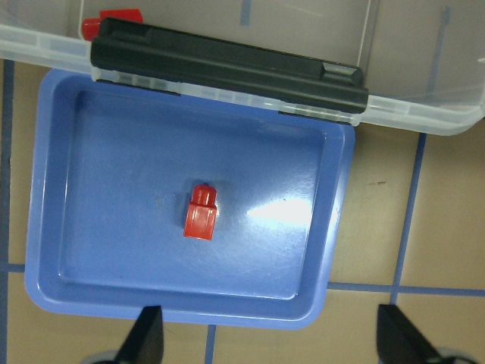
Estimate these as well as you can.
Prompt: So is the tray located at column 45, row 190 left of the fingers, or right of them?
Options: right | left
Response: left

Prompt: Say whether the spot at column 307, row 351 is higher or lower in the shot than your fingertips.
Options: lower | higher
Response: lower

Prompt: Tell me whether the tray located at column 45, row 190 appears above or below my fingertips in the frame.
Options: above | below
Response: above

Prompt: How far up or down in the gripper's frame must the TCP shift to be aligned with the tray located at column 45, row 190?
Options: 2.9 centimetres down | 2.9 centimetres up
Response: 2.9 centimetres up

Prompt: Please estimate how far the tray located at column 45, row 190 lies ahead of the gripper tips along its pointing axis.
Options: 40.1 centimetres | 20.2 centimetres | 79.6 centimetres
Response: 20.2 centimetres

